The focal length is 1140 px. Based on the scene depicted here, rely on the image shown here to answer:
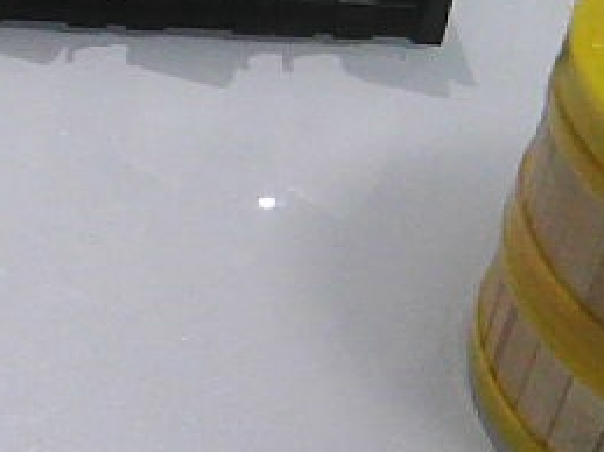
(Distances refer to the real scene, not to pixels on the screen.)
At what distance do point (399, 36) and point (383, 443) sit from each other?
31.5 centimetres

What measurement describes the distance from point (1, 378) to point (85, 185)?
0.134 metres

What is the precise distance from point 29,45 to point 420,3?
222mm

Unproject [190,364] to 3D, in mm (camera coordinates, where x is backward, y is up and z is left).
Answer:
(-451, -55, 44)

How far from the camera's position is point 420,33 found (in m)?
0.679

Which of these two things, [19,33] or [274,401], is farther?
[19,33]

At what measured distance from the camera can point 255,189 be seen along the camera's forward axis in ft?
1.810

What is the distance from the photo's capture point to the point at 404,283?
510 millimetres

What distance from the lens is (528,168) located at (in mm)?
433

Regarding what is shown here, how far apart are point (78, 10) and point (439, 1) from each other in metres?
0.203

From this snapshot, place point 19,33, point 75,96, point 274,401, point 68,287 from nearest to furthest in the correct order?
point 274,401, point 68,287, point 75,96, point 19,33

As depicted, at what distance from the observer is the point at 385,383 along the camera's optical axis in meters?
0.458

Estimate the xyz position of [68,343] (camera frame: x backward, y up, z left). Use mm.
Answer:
(-451, -47, 93)

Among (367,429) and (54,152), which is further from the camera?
(54,152)

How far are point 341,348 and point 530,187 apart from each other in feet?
0.333

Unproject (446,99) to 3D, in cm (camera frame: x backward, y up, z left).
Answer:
(-63.8, 6.8, -7.6)

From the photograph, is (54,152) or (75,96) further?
(75,96)

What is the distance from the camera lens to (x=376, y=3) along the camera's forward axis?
669 millimetres

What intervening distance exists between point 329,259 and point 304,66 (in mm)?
169

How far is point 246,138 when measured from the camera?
23.04 inches

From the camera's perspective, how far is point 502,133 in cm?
61.7

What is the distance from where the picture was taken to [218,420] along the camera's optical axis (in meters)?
0.429

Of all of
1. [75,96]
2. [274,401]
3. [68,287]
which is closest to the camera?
[274,401]
